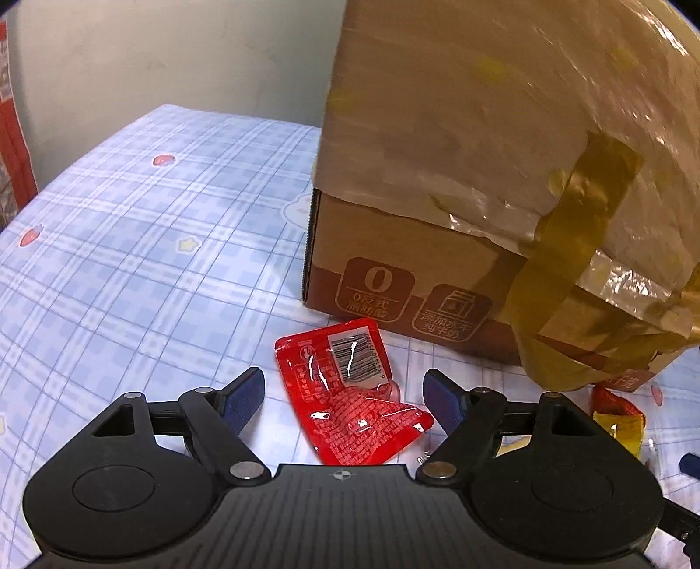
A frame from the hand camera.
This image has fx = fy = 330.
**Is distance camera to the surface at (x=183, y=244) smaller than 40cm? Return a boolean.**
true

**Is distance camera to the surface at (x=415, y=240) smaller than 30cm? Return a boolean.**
true

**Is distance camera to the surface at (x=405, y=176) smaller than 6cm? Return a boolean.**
false

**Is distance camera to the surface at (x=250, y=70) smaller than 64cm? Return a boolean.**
false

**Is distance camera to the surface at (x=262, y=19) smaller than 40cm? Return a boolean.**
false

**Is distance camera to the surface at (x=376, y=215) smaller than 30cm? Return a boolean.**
true

